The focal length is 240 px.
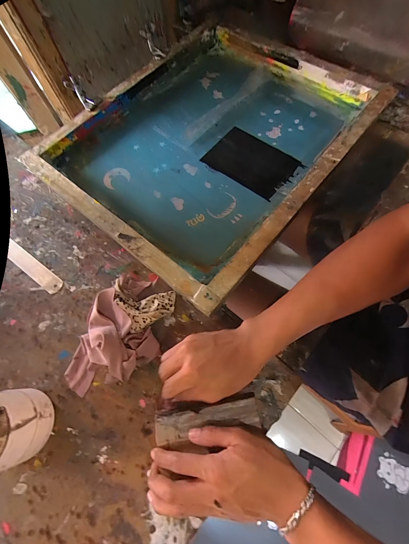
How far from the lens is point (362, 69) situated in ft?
1.712

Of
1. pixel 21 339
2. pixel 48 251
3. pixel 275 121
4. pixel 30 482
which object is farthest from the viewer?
pixel 275 121

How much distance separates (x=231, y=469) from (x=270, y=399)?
0.103m

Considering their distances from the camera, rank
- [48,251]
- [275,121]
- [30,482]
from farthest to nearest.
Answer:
1. [275,121]
2. [48,251]
3. [30,482]

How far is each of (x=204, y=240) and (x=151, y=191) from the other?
14.2 cm

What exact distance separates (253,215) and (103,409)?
364 mm

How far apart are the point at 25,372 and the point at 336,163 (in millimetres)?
569

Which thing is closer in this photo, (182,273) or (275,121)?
(182,273)

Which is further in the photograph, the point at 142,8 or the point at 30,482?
the point at 142,8

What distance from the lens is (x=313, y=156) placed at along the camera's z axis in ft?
1.499

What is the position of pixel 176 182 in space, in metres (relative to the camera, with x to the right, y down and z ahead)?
(-0.052, -0.165, 0.450)

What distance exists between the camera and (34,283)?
1.277 feet

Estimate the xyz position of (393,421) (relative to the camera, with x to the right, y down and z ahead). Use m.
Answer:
(0.269, 0.213, 0.347)

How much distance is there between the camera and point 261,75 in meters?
0.539

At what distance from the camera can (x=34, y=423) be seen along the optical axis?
0.924 feet

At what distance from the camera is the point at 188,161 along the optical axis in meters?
0.468

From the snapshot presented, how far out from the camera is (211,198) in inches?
17.16

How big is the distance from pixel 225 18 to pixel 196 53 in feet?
0.437

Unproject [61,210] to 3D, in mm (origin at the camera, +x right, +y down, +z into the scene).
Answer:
(-259, -112, 441)

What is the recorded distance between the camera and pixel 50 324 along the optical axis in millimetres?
363

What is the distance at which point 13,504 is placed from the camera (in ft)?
0.933

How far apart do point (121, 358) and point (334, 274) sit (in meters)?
0.281

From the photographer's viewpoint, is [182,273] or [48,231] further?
[48,231]
